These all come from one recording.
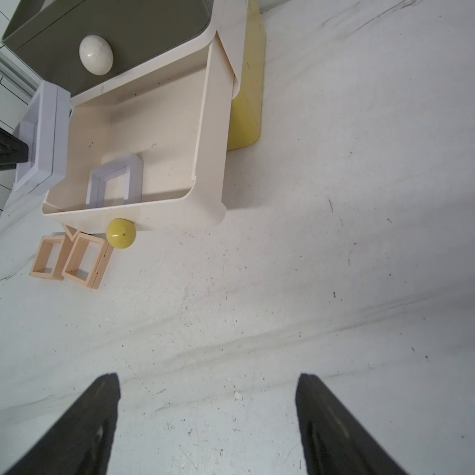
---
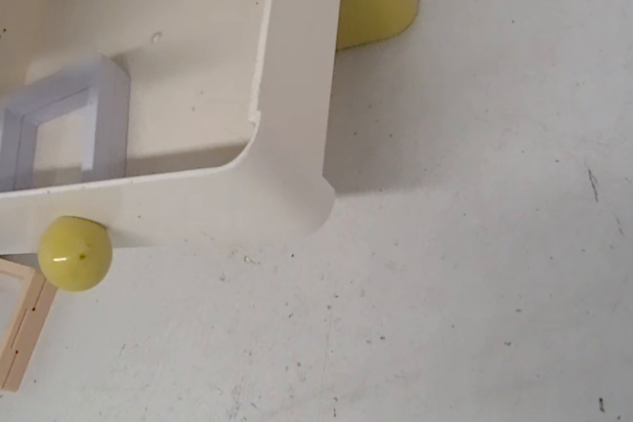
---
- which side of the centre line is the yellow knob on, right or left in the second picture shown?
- Left
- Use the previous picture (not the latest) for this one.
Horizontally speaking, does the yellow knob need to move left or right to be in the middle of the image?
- Right
